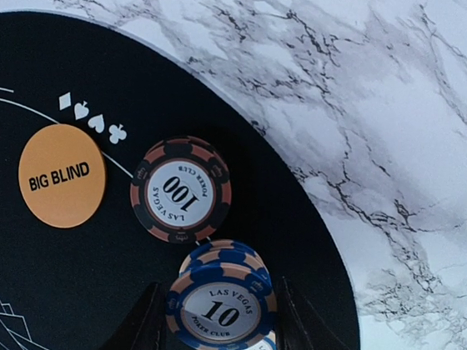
fingertips to the orange big blind button seen at <62, 167>, forward component along the gripper's axis only?
Answer:
4.3 centimetres
How far do I need to slide sideways to line up with the orange big blind button seen at <62, 167>?
Answer:
left by 7.3 centimetres
Up or down from the gripper's aim in the wrist cam: how far to the orange big blind button seen at <62, 167>?
Answer:
up by 2.8 centimetres
